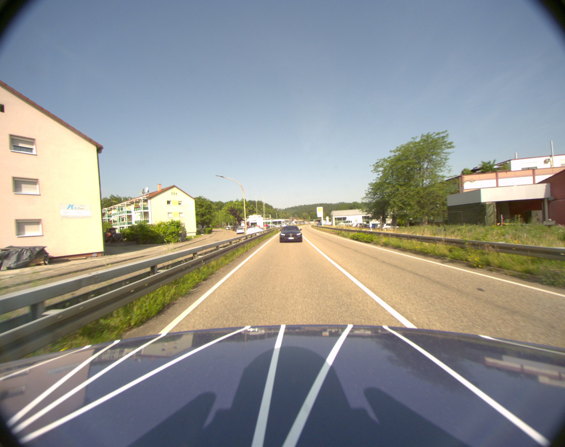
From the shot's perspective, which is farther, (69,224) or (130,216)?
(130,216)

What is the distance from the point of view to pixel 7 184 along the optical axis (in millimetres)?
12007

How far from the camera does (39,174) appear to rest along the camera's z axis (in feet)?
42.7

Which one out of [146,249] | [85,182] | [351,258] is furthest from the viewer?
[146,249]

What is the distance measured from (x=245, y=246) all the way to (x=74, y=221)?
13.0 metres

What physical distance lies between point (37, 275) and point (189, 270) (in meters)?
10.7

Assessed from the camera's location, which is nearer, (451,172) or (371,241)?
(371,241)

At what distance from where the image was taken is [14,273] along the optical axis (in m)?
10.6

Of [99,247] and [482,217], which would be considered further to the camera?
[482,217]

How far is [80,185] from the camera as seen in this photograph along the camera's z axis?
47.7ft

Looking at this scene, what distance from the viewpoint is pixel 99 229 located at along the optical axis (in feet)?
50.1

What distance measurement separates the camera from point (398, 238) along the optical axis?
458 inches

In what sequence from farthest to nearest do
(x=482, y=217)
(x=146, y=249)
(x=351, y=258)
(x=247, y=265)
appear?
(x=482, y=217) > (x=146, y=249) > (x=351, y=258) > (x=247, y=265)

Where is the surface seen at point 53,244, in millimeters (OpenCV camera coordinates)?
(-15547, 1256, 13426)

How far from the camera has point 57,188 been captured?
1361 cm

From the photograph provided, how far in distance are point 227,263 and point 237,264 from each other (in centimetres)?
63

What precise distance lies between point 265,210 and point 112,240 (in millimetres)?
27920

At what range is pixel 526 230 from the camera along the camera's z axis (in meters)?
15.3

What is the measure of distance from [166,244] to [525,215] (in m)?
46.4

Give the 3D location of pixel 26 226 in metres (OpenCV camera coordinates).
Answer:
(-16.43, 0.08, 12.66)

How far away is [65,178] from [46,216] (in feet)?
9.22

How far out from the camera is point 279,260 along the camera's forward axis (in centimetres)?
912

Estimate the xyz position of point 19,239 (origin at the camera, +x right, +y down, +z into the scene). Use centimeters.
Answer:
(-1637, 83, 1231)
